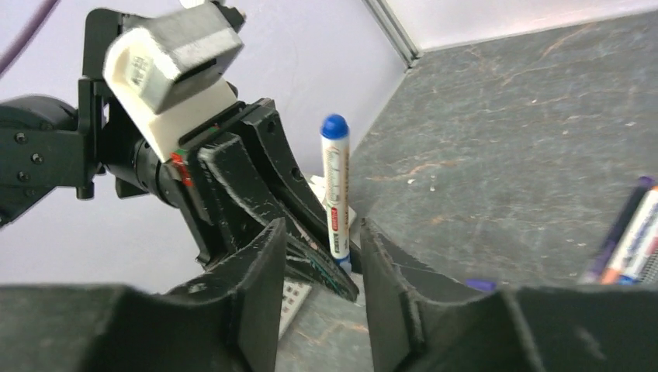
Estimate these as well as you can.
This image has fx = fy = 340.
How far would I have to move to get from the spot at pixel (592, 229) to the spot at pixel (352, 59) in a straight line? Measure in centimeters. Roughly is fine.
57 centimeters
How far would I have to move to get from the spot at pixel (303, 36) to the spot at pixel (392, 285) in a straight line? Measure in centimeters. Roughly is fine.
69 centimeters
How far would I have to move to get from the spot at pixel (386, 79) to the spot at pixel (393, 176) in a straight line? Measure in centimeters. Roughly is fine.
34 centimeters
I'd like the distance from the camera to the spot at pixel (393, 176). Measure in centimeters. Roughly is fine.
58 centimeters
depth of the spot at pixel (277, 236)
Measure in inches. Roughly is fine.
5 inches
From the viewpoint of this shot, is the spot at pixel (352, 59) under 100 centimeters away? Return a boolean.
true
